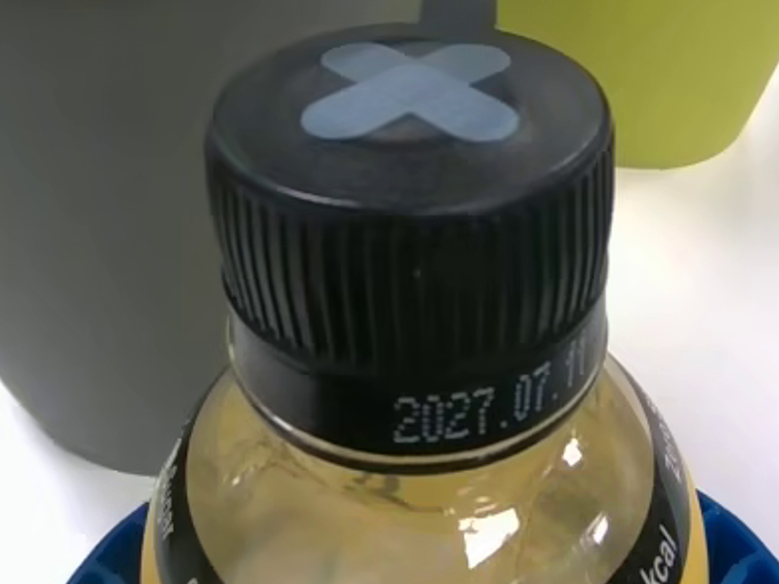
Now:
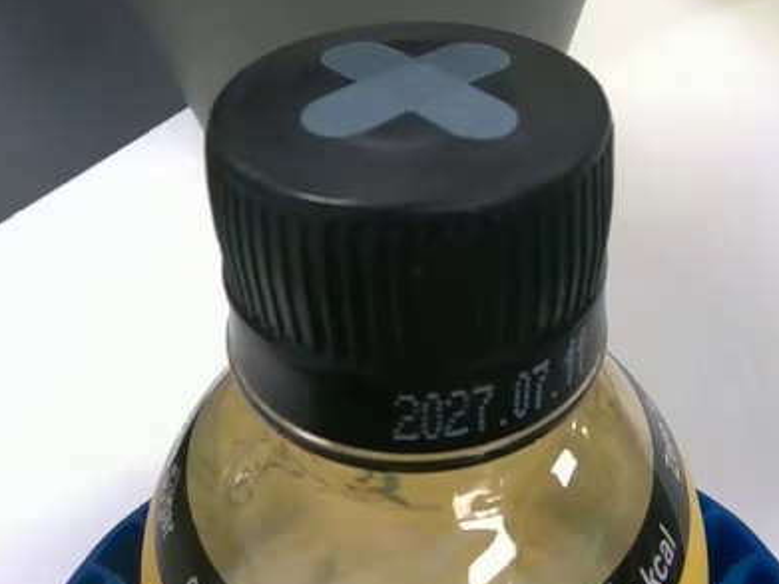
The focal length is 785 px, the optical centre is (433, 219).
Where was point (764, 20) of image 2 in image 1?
[670, 204]
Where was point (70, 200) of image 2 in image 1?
out of view
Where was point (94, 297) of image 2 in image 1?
out of view
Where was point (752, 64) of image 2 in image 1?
[653, 250]
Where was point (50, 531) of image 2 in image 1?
out of view
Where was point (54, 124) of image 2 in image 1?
out of view
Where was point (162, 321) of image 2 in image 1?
out of view
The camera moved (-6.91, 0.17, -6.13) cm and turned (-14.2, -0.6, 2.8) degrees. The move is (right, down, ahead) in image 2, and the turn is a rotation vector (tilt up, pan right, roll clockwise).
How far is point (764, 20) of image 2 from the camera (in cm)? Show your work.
Match in image 1: (670, 204)
Lens distortion: small
With the camera's turn undone = (670, 204) rotated by (14.2, 0.6, -2.8) degrees = (682, -9)
Shift in x = 682 - 764 = -82 px
Pixels from centre = 682 - 433 = 249 px
Depth = (focal length * move right - pixels from centre * move ahead) / shift = (785 * (-6.91) - 249 * (-6.13)) / (-82) = (-5424.35 - (-1526.37)) / (-82) = -3897.98 / (-82) = 47.5 cm
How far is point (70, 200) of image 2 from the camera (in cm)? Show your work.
Match in image 1: out of view, so can't triangulate
Estimated depth ~ 39.3 cm
